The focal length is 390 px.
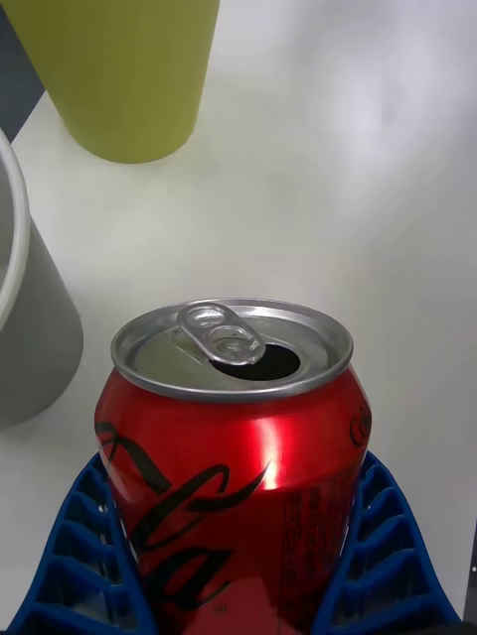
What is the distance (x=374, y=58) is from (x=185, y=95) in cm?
33.5

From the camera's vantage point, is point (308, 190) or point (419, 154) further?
point (419, 154)

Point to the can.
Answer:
(234, 446)

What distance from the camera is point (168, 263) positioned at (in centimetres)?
41.9

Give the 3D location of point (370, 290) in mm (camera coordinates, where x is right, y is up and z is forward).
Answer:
(154, 34, 451)

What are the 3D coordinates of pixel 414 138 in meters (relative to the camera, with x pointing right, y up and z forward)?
(0.240, 0.245, 0.523)

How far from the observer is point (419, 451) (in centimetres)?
41.0

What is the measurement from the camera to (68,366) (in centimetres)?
34.1

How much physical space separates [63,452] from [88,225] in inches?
9.09

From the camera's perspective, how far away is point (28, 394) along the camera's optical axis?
291mm

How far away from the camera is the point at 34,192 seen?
1.362 feet

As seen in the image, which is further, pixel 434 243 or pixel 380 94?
pixel 380 94

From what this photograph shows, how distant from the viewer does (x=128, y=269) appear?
0.41m

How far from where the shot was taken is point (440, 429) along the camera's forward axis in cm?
42.1

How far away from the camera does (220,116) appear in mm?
480

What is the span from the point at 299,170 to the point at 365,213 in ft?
0.32

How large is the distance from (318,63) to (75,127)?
34.3 cm

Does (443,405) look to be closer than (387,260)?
Yes
